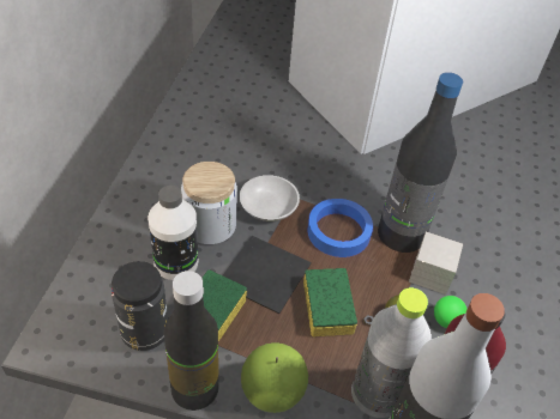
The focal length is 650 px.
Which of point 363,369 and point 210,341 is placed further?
point 363,369

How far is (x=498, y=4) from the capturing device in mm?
1054

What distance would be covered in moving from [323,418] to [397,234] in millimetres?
299

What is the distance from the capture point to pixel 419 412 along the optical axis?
2.234ft

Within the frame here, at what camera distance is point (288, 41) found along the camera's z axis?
4.427ft

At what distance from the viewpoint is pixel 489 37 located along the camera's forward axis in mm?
1108

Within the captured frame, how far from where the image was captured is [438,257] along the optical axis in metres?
0.920

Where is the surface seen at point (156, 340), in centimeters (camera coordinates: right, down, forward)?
(-16.0, 17.0, 84.6)

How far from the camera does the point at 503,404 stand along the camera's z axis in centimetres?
84.1

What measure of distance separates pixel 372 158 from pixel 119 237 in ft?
1.475

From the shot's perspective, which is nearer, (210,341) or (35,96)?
(210,341)

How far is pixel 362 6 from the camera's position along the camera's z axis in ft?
3.202

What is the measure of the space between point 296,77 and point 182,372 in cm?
66.9

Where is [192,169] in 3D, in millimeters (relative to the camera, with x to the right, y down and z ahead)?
(-126, -58, 936)

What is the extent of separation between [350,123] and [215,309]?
43.7cm

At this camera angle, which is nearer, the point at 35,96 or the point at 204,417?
the point at 204,417

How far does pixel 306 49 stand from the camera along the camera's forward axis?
3.804 ft

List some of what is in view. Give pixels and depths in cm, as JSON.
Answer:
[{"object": "cube", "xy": [435, 262], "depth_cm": 91.4}, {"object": "ball", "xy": [449, 309], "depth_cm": 88.2}, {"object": "bottle", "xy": [443, 389], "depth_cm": 63.5}]
